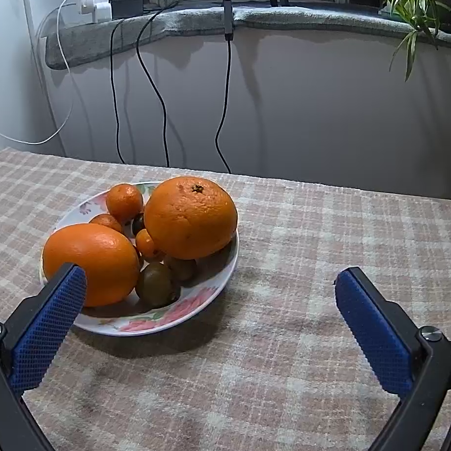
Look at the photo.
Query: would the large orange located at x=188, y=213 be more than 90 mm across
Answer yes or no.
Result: No.
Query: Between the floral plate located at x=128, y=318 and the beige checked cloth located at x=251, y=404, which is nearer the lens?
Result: beige checked cloth
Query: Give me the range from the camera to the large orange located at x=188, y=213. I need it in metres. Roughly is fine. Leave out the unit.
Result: 0.21
